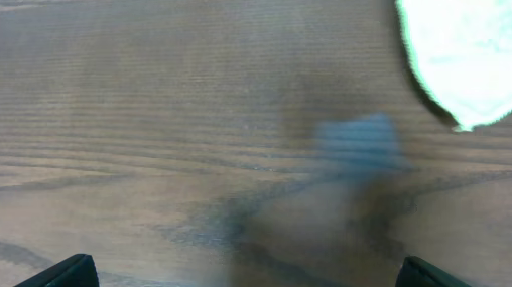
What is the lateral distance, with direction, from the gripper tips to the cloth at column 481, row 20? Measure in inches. Estimate: 6.8 in right.
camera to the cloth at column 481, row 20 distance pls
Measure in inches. Roughly 9.2 in from the viewpoint.
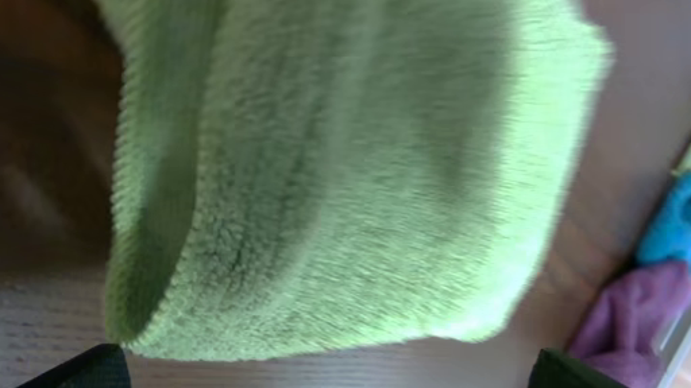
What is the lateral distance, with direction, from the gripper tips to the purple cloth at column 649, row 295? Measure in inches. Estimate: 11.6 in right.
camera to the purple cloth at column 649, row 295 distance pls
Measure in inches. Roughly 15.4 in from the viewpoint.
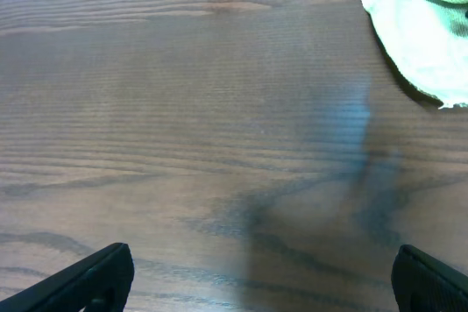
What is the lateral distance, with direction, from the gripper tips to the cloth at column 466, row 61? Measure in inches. Estimate: 6.5 in right.
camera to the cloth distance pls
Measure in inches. Roughly 8.9 in from the viewpoint.
